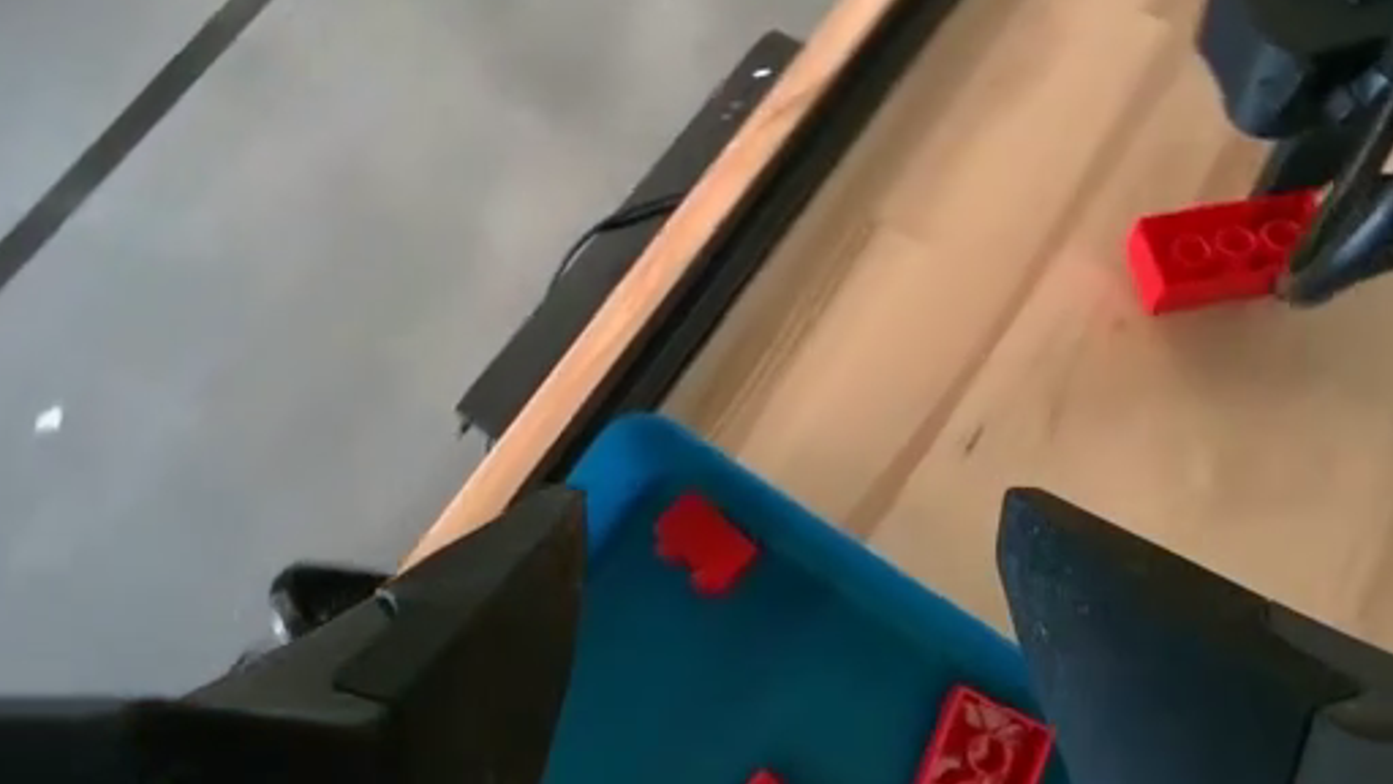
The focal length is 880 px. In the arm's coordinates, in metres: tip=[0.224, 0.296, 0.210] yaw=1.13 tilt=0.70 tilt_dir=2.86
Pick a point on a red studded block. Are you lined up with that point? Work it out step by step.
Red studded block: at (703, 543)
Where the gripper would land if it went straight down: (842, 634)
Offset right in the picture ~ -0.044 m
Offset up in the picture ~ 0.028 m
Picture right, in the arm's axes = (cos(yaw), sin(yaw)) = (cos(1.13), sin(1.13)) = (0.427, 0.904)
Picture up, in the arm's axes = (-sin(yaw), cos(yaw)) = (-0.904, 0.427)
Move = offset right * picture right + offset up * picture up = -0.044 * (0.427, 0.904) + 0.028 * (-0.904, 0.427) = (-0.044, -0.028) m
Target = tip + move = (0.224, 0.296) + (-0.044, -0.028) = (0.180, 0.268) m
Length of the move = sqrt((-0.044)**2 + (-0.028)**2) = 0.052 m
Lined up (within 0.02 m)? 0.052 >= 0.02, so no
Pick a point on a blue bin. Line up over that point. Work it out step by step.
Blue bin: at (787, 679)
Where the gripper would land if it went straight down: (842, 634)
Offset right in the picture ~ -0.020 m
Offset up in the picture ~ -0.015 m
Picture right, in the arm's axes = (cos(yaw), sin(yaw)) = (cos(1.13), sin(1.13)) = (0.427, 0.904)
Picture up, in the arm's axes = (-sin(yaw), cos(yaw)) = (-0.904, 0.427)
Move = offset right * picture right + offset up * picture up = -0.020 * (0.427, 0.904) + (-0.015) * (-0.904, 0.427) = (0.005, -0.024) m
Target = tip + move = (0.224, 0.296) + (0.005, -0.024) = (0.229, 0.272) m
Length of the move = sqrt(0.005**2 + (-0.024)**2) = 0.025 m
Lined up already (within 0.02 m)? 0.025 >= 0.02, so no
